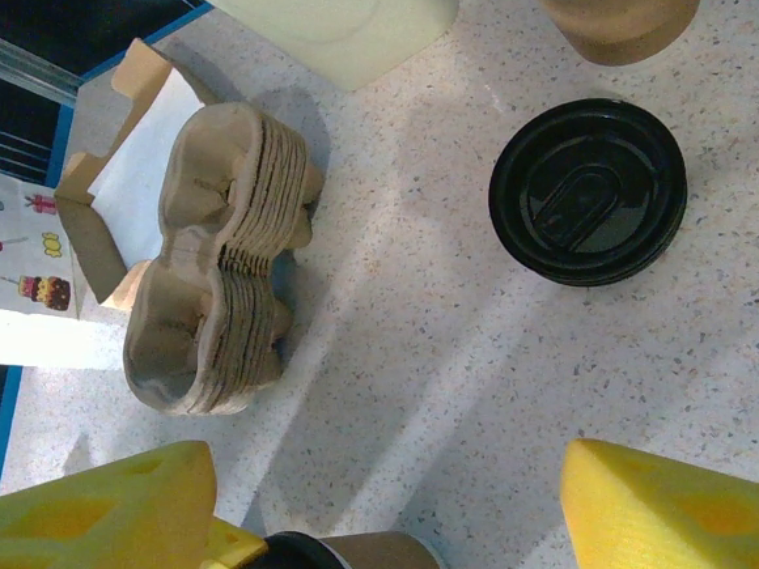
> Give the along-axis distance from the fingertip plane to the stacked cardboard carriers at [220, 271]. I need it in cm. Digits only.
22.9
> how much do we shift the wrist sideways to center the fingers on the stacked cardboard carriers at [220, 271]
I need it in cm.
left by 10.5
